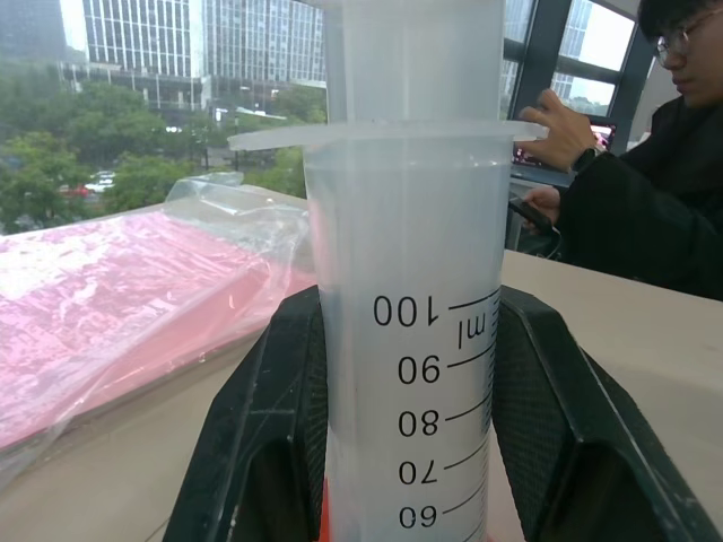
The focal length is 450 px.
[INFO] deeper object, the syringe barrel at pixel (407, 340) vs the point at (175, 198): the point at (175, 198)
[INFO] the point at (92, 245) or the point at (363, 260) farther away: the point at (92, 245)
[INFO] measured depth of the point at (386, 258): 7.3 cm
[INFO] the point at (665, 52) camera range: 81.9 cm
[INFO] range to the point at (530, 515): 6.9 cm
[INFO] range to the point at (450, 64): 7.2 cm
